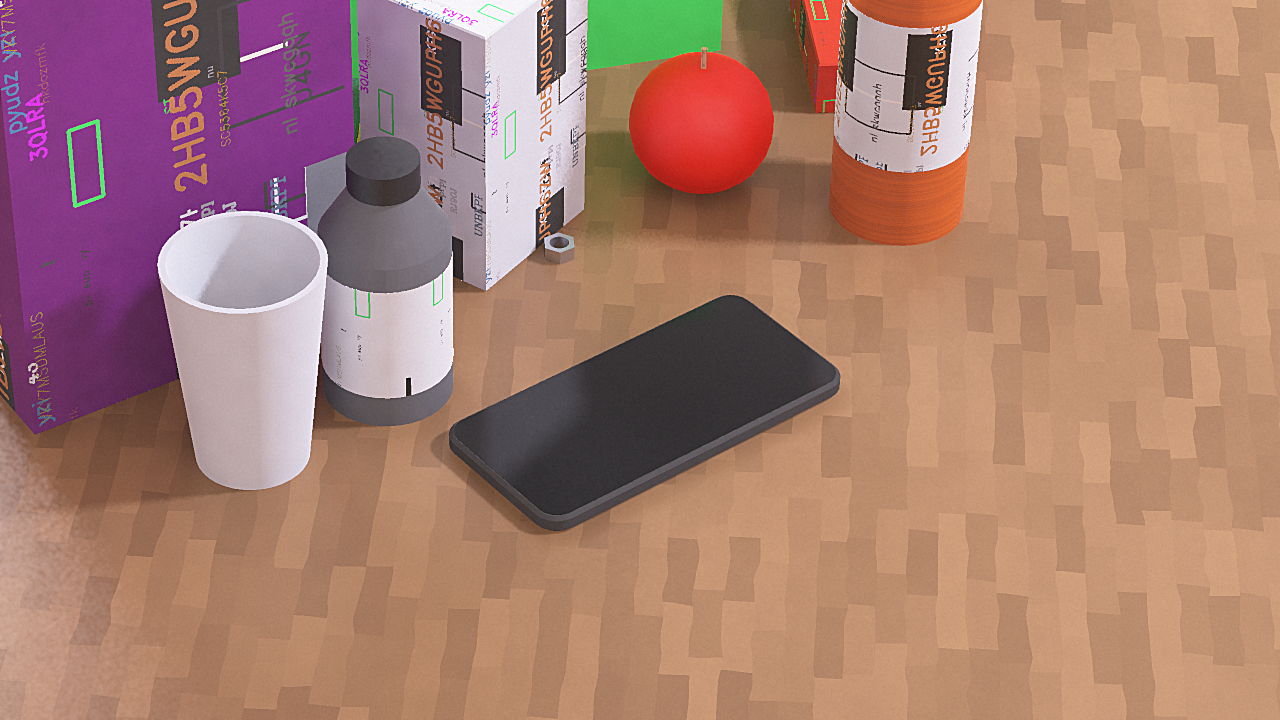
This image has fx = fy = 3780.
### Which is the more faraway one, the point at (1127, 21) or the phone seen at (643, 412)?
the point at (1127, 21)

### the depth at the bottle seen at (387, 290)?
about 1.52 meters

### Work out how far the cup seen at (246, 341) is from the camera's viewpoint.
about 1.47 meters

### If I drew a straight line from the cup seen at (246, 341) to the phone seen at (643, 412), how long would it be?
about 0.18 meters

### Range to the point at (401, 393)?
about 1.55 meters

